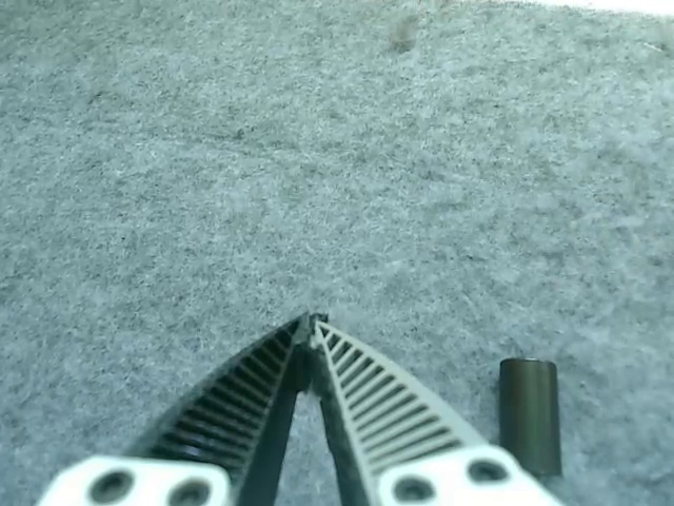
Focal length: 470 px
What's the depth of pixel column 63, row 468 in this frame (centimeters)?
Answer: 17.3
Quick one: depth of pixel column 40, row 435 (centimeters)?
Answer: 18.0
What's the camera's distance to pixel column 130, row 92 (centimeters)?
Answer: 25.0
between pixel column 97, row 40 and pixel column 195, row 297 which is further from camera
Answer: pixel column 97, row 40
